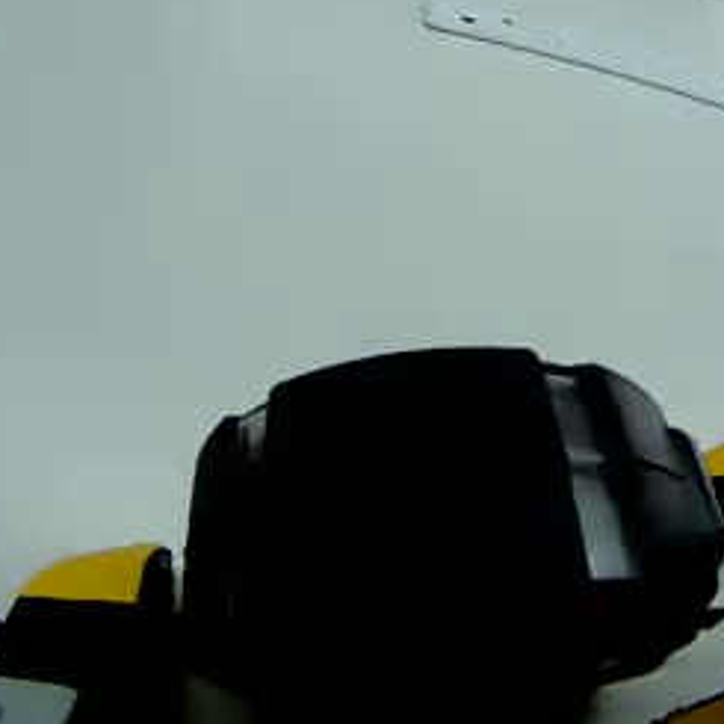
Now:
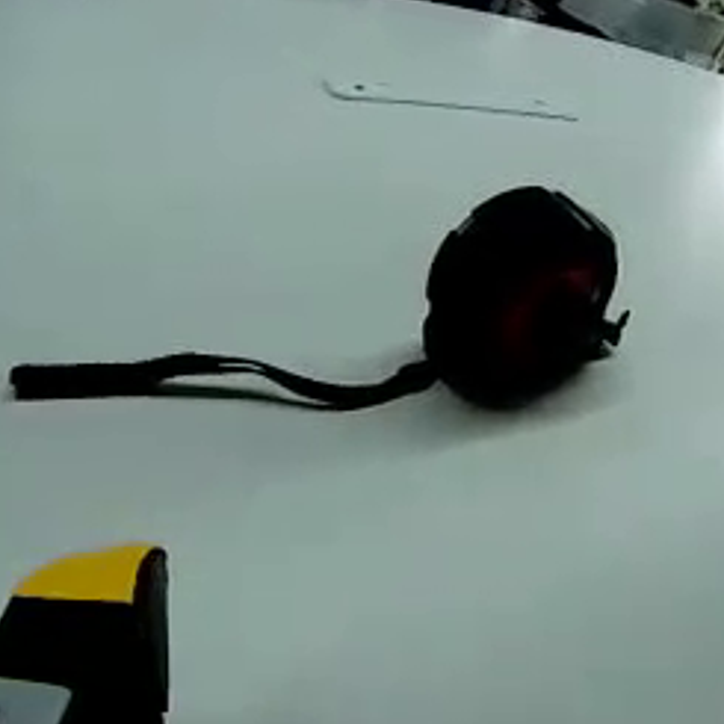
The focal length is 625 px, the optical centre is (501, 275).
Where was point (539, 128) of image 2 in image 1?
[717, 126]
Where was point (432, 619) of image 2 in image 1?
out of view
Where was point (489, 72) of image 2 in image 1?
[673, 37]
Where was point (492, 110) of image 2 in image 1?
[655, 86]
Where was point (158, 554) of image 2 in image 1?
on the gripper
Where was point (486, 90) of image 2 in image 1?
[659, 57]
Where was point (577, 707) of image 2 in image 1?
out of view
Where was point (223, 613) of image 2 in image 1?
out of view
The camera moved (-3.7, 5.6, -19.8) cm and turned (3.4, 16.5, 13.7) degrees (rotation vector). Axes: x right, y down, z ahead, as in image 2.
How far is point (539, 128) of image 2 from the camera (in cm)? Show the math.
In image 1: (717, 126)
Lens distortion: too large to triangulate
Depth: about 63.8 cm
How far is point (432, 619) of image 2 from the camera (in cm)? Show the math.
In image 1: out of view, so can't triangulate
Depth: about 18.1 cm
